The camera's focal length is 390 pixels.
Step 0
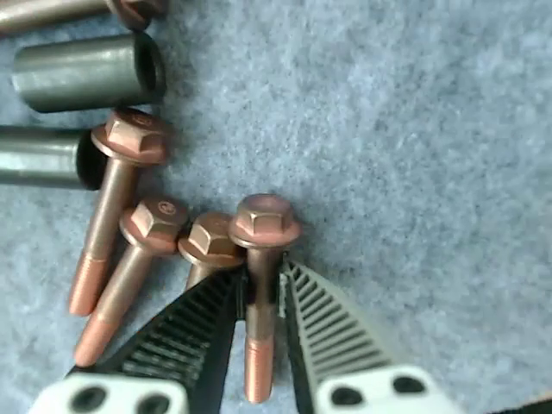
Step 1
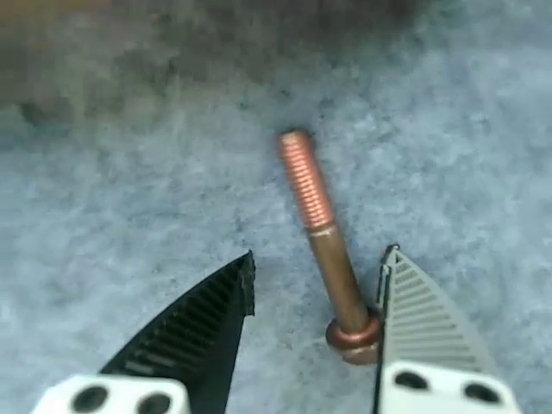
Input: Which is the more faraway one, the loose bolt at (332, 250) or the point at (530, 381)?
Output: the point at (530, 381)
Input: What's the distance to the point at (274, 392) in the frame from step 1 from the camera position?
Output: 15 cm
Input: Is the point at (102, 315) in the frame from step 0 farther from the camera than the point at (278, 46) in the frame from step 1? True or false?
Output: true
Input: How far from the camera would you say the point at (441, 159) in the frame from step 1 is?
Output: 12 cm
